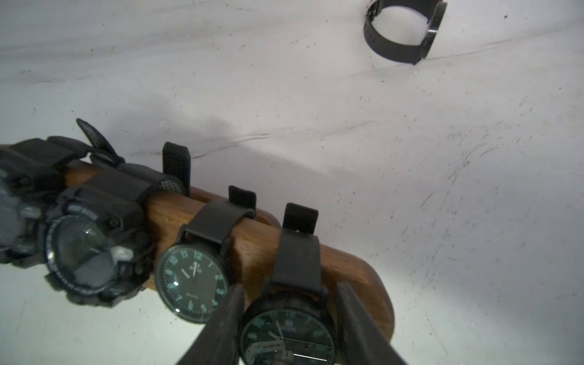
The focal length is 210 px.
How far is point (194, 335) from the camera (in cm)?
18.0
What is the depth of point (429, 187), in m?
0.18
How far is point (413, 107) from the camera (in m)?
0.20
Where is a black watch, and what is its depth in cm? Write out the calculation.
Location: (193, 272)
Endpoints: (179, 229), (231, 265)
Size in the image = sqrt((231 - 179)^2 + (265 - 229)^2) = 63 px
True size: about 2.9 cm
Depth = focal length * true size / size in the image = 210 * 2.9 / 63 = 9.7 cm
